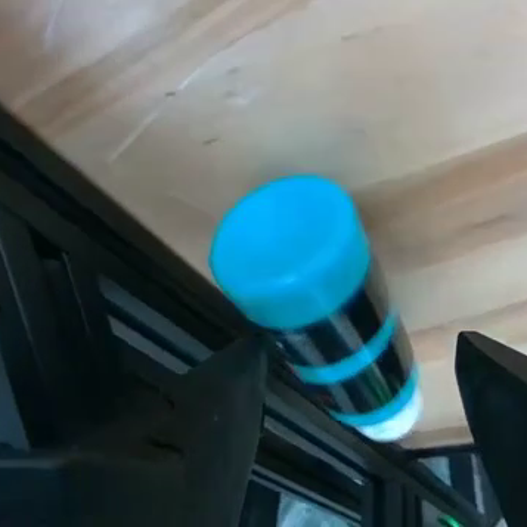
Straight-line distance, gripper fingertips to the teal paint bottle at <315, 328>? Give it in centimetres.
roughly 2.0 centimetres
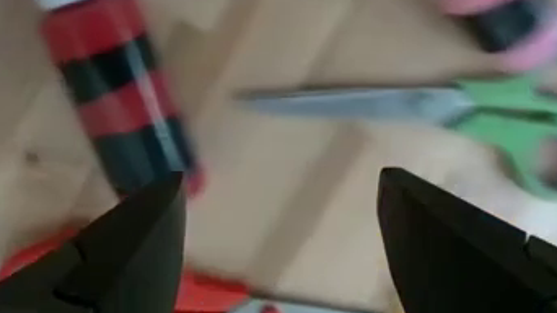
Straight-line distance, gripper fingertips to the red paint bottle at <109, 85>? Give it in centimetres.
roughly 8.4 centimetres
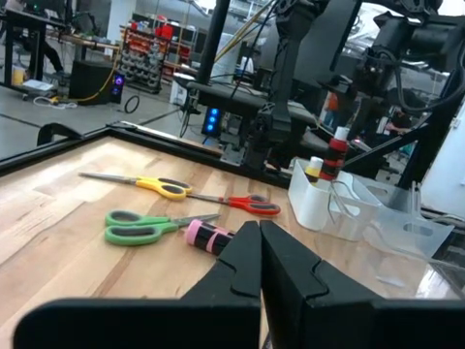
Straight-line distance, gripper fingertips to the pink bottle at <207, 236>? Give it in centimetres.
roughly 30.2 centimetres
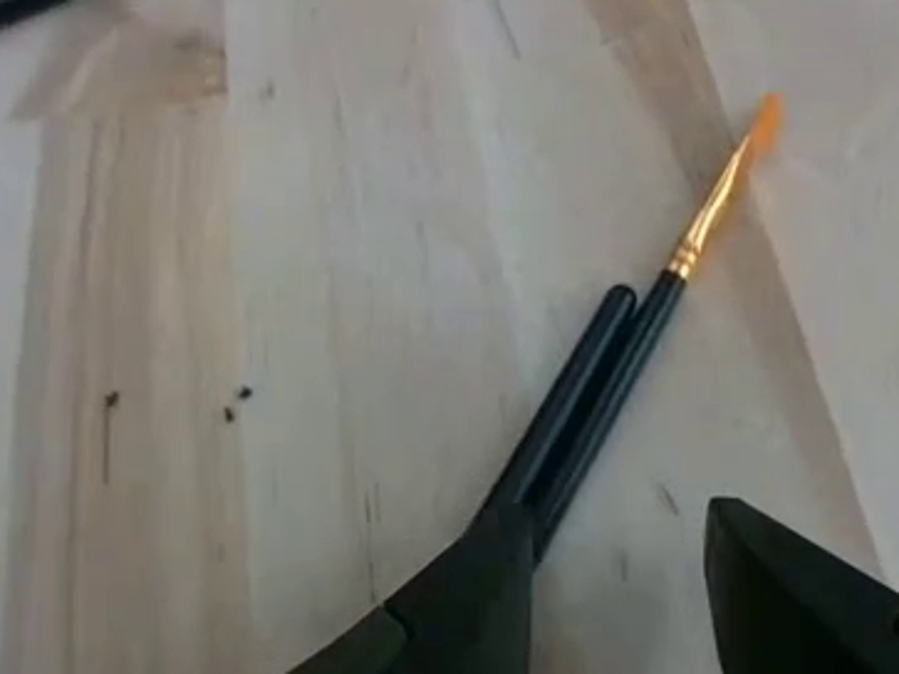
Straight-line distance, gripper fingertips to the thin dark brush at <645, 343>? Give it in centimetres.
roughly 3.4 centimetres
